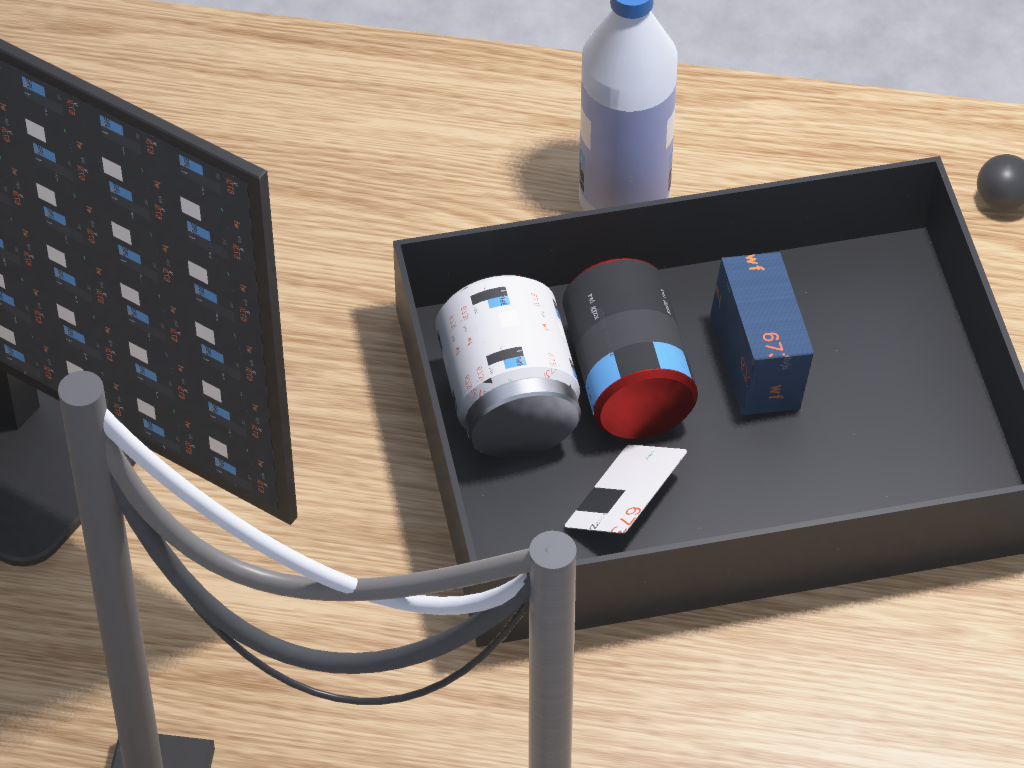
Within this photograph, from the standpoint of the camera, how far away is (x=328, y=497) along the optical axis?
90.41 inches

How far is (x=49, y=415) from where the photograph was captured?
2.33 metres

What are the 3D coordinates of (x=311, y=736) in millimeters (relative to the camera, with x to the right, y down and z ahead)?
(-131, 231, 2175)

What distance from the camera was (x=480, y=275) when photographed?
2.38m

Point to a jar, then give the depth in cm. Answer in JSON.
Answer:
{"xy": [509, 366], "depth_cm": 225.5}

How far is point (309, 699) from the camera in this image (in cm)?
219.3

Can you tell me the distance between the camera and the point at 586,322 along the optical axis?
7.585ft

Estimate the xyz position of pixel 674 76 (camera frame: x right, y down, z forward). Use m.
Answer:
(0.115, -0.218, 2.352)

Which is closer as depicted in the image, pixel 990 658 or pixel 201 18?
pixel 990 658

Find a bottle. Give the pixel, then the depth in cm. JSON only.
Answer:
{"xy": [627, 109], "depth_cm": 234.7}

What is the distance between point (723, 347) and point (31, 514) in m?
0.50

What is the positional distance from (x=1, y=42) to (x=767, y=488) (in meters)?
0.64

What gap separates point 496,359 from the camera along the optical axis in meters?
2.26

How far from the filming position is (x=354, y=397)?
2.35m

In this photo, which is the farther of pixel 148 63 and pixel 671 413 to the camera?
pixel 148 63

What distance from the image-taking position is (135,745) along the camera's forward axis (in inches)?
80.63

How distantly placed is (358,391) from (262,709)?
0.895 feet

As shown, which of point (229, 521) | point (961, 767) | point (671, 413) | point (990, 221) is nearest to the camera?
point (229, 521)

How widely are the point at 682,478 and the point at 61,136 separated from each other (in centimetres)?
53.9
